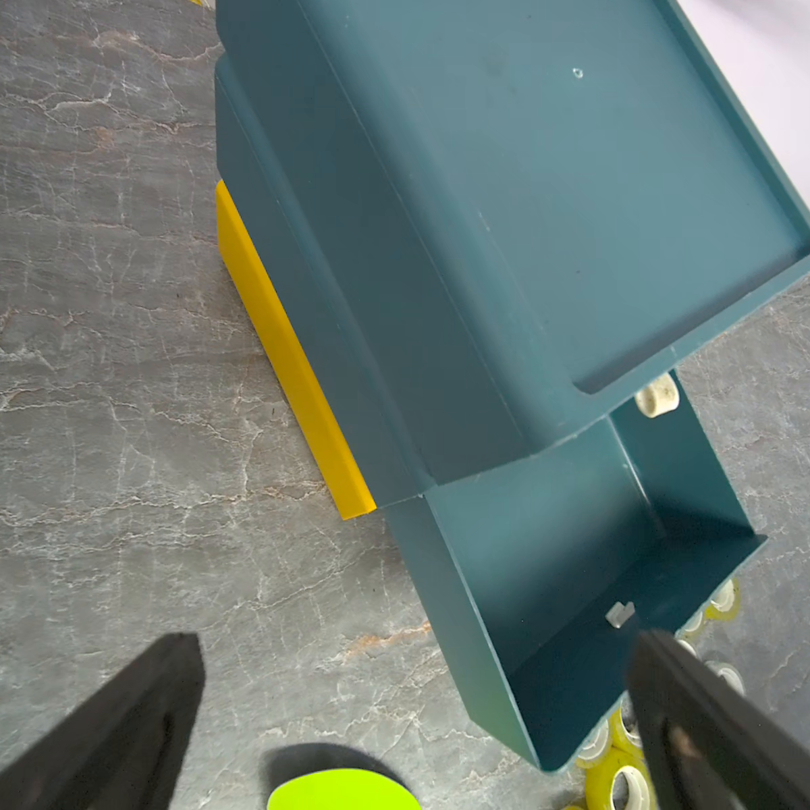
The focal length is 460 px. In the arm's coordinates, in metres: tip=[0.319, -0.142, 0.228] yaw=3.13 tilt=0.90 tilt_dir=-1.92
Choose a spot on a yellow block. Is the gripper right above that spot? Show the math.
Yellow block: at (285, 349)
Going straight down, the gripper lands at: (273, 607)
Gap right in the image ≈ -0.015 m (measured in the arm's xy plane; from this camera angle, the point appears right of the landing spot)
Gap up in the image ≈ 0.135 m
Image right, in the arm's axes = (cos(yaw), sin(yaw)) = (cos(3.13), sin(3.13)) = (-1.000, 0.012)
Image up, in the arm's axes = (-sin(yaw), cos(yaw)) = (-0.012, -1.000)
Move = gap right · image right + gap up · image up = -0.015 · (-1.000, 0.012) + 0.135 · (-0.012, -1.000) = (0.013, -0.135) m
Target = tip + move = (0.319, -0.142) + (0.013, -0.135) = (0.332, -0.277) m
Distance to move = √(0.013² + (-0.135)²) = 0.136 m
Lined up (within 0.02 m)? 0.136 ≥ 0.02, so no
